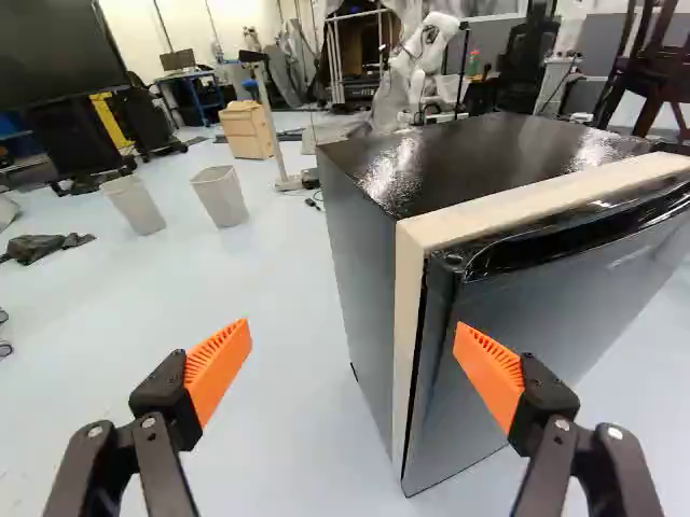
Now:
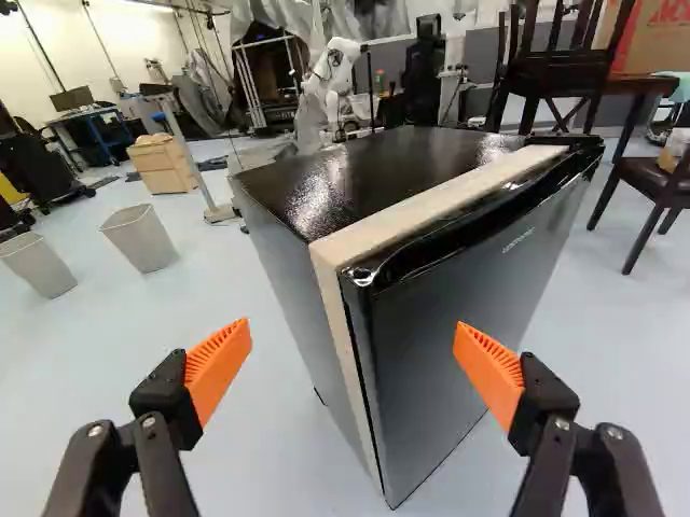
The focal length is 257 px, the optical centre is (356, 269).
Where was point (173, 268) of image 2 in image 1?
[243, 228]
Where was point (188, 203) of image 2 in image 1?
[263, 169]
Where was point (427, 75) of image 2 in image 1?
[529, 61]
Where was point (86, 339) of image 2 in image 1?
[167, 275]
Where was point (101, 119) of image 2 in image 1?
[200, 81]
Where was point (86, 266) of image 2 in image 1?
[174, 213]
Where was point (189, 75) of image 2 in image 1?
[280, 46]
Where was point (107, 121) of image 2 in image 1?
[204, 84]
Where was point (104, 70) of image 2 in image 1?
[207, 34]
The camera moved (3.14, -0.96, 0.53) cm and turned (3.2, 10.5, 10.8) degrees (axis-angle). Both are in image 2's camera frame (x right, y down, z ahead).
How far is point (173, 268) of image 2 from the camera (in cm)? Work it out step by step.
In image 1: (243, 228)
Lens distortion: small
With the camera's turn undone = (243, 228) rotated by (-3.2, -10.5, -10.8) degrees = (177, 268)
Shift in x = 177 - 173 = 4 px, too small to triangulate
Estimated depth ≈ 181.3 cm
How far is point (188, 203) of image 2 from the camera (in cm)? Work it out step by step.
In image 1: (263, 169)
Lens distortion: small
With the camera's turn undone = (263, 169) rotated by (-3.2, -10.5, -10.8) degrees = (190, 202)
Shift in x = 190 - 188 = 2 px, too small to triangulate
Estimated depth ≈ 289.6 cm
